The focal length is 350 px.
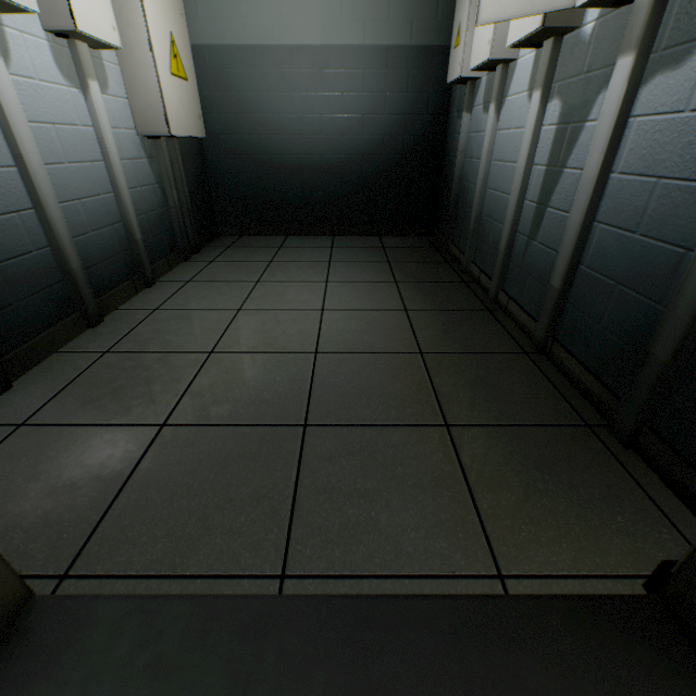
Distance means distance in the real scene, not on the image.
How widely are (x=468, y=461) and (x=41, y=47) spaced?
100 inches

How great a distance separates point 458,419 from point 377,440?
32cm

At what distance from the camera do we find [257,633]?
68 cm

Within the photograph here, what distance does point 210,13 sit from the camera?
9.57ft

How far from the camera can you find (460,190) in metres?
2.93

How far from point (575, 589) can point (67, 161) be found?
2.61 metres

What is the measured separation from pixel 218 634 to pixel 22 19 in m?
2.44

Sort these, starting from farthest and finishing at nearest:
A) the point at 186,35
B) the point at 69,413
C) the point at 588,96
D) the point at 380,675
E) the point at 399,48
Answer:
the point at 399,48 > the point at 186,35 > the point at 588,96 > the point at 69,413 > the point at 380,675

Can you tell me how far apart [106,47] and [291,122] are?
5.58 ft

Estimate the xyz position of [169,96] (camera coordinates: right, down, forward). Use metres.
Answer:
(-1.18, -1.65, 2.29)

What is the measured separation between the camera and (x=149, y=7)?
2059mm

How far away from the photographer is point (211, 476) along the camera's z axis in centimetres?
104

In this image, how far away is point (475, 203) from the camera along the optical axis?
97.0 inches

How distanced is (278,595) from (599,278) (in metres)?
1.46

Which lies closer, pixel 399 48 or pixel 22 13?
pixel 22 13

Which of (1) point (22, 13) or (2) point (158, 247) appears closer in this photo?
(1) point (22, 13)

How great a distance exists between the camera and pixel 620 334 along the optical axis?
3.98ft

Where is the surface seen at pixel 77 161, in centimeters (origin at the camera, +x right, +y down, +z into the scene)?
(-141, -97, 182)

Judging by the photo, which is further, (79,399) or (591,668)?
(79,399)

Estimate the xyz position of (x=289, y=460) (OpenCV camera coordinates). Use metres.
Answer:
(-0.18, 0.35, 1.09)

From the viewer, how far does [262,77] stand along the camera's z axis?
3.13 metres

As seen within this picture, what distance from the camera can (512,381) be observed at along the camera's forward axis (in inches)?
57.7

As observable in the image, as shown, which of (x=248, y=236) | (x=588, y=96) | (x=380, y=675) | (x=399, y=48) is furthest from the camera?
(x=248, y=236)
